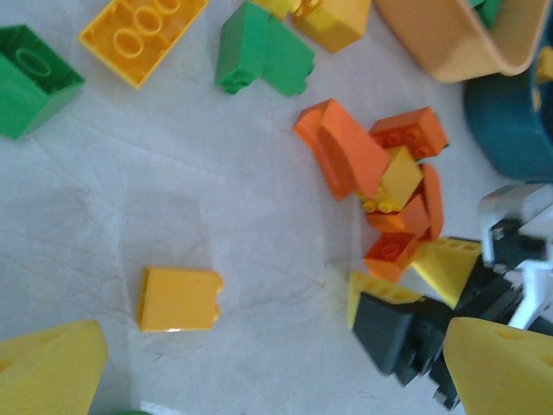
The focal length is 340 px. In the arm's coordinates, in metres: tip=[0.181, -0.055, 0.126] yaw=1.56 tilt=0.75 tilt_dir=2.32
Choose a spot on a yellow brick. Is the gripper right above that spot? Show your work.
Yellow brick: at (177, 303)
Spot straight below the gripper: (167, 283)
Gap right in the picture ≈ 0.005 m
Gap up in the picture ≈ -0.011 m
Picture right, in the arm's axes = (cos(yaw), sin(yaw)) = (cos(1.56), sin(1.56)) = (0.011, 1.000)
Picture up, in the arm's axes = (-sin(yaw), cos(yaw)) = (-1.000, 0.011)
Move = gap right × picture right + gap up × picture up = 0.005 × (0.011, 1.000) + (-0.011) × (-1.000, 0.011) = (0.011, 0.005) m
Goal = tip + move = (0.181, -0.055) + (0.011, 0.005) = (0.192, -0.050) m
Length of the move = √(0.011² + 0.005²) = 0.012 m
Lined up (within 0.02 m)? 0.012 < 0.02, so yes
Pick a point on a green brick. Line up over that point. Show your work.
Green brick: at (243, 43)
Spot straight below the gripper: (167, 283)
Gap right in the picture ≈ 0.034 m
Gap up in the picture ≈ 0.125 m
Picture right, in the arm's axes = (cos(yaw), sin(yaw)) = (cos(1.56), sin(1.56)) = (0.011, 1.000)
Picture up, in the arm's axes = (-sin(yaw), cos(yaw)) = (-1.000, 0.011)
Move = gap right × picture right + gap up × picture up = 0.034 × (0.011, 1.000) + 0.125 × (-1.000, 0.011) = (-0.125, 0.035) m
Goal = tip + move = (0.181, -0.055) + (-0.125, 0.035) = (0.056, -0.020) m
Length of the move = √((-0.125)² + 0.035²) = 0.130 m
Lined up before the move (within 0.02 m)? 0.130 ≥ 0.02, so no
